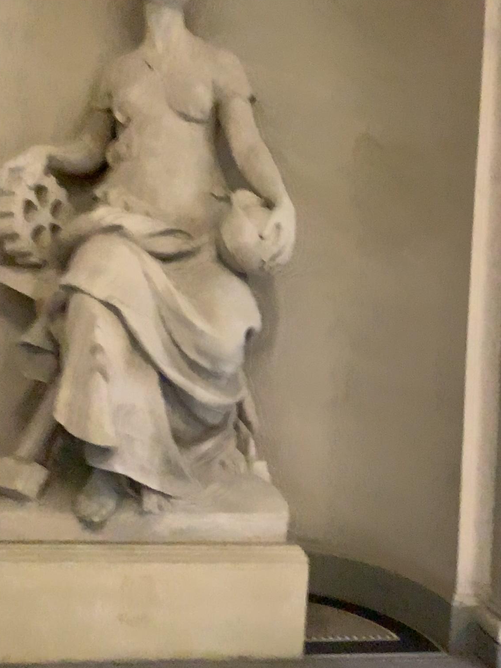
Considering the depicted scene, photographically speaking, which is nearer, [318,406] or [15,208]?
[15,208]

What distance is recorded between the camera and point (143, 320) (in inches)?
120

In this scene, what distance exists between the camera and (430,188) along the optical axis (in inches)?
152

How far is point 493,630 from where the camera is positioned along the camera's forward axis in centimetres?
334

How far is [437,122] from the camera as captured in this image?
3851mm

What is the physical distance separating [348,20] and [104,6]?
1.50m

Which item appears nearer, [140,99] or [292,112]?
[140,99]

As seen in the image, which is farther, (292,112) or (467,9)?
(292,112)

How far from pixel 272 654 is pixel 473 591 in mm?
1045

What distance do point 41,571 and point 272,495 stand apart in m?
1.13

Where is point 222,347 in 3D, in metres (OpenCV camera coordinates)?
(-0.12, 0.06, 3.20)

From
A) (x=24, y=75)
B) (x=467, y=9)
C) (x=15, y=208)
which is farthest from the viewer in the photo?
(x=24, y=75)

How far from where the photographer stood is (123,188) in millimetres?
3674

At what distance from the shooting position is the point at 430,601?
11.9 ft

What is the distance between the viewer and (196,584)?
327 centimetres

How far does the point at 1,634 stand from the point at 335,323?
2.35 metres

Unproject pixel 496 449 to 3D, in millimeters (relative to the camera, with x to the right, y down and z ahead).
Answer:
(1225, 573, 3476)

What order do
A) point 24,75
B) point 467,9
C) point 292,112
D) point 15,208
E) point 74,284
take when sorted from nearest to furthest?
point 74,284 < point 15,208 < point 467,9 < point 24,75 < point 292,112

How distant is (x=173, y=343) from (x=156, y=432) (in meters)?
0.41

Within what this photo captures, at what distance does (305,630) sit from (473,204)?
2306 mm

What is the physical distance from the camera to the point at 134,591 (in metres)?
3.22

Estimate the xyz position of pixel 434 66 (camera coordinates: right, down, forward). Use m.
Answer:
(1.04, -1.52, 3.88)

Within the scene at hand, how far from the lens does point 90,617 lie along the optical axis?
3.20 m
